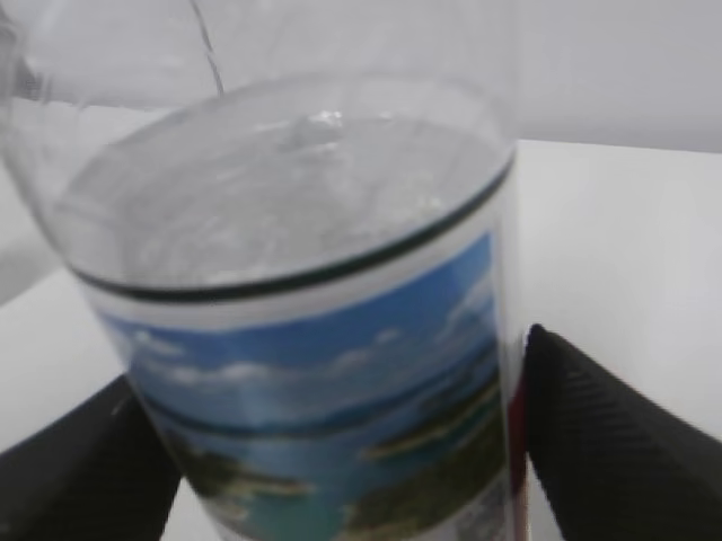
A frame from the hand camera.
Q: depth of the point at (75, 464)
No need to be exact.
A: 0.07 m.
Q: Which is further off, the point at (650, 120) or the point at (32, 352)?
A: The point at (650, 120).
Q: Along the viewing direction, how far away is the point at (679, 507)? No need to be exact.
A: 0.07 m.
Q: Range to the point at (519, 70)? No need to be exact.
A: 0.36 m.
